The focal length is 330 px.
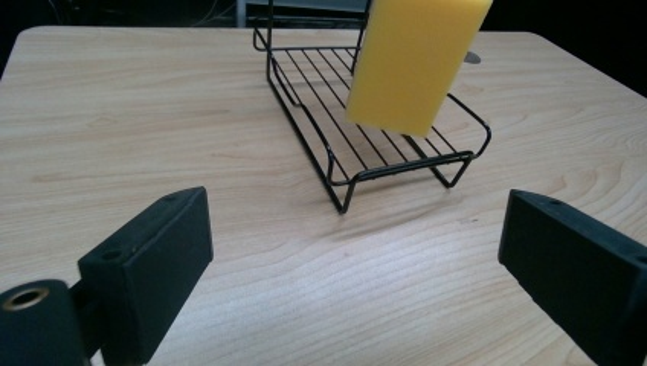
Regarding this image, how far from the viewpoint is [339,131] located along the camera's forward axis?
321 millimetres

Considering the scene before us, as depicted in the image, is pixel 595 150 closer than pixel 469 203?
No

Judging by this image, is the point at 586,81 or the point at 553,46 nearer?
the point at 586,81

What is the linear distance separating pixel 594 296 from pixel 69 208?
266mm

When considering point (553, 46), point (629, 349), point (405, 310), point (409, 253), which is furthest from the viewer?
point (553, 46)

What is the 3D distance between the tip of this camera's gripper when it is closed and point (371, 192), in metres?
0.160

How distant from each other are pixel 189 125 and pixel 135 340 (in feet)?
0.828

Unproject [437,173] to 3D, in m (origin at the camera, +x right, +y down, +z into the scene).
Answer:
(0.102, -0.009, 0.297)

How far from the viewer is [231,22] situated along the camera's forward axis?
1847mm

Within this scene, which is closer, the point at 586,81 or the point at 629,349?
the point at 629,349

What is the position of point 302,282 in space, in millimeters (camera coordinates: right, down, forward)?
(-13, 63, 209)

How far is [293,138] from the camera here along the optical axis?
0.301 metres

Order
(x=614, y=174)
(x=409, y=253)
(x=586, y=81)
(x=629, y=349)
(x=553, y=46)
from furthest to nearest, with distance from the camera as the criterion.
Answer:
(x=553, y=46)
(x=586, y=81)
(x=614, y=174)
(x=409, y=253)
(x=629, y=349)

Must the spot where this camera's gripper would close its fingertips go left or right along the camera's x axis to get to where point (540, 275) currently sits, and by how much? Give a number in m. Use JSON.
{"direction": "right", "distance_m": 0.044}

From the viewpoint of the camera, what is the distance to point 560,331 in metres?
0.215

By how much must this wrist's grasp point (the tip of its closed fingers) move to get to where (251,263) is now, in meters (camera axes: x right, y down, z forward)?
(-0.056, 0.043, 0.098)

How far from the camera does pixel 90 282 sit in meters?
0.059

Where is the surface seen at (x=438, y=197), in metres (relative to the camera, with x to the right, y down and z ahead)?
(0.097, 0.012, 0.280)

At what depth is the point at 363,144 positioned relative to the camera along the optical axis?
12.35 inches

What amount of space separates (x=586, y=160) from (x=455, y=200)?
197 mm

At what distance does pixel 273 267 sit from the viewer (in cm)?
21.2

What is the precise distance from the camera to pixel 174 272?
0.246 feet

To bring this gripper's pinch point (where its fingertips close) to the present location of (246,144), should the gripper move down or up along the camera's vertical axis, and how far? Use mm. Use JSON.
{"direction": "up", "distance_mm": 41}

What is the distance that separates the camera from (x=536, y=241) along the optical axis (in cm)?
8.3

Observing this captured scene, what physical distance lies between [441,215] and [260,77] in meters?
0.236

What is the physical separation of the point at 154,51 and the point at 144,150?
0.161m

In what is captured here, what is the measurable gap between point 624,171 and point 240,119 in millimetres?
413
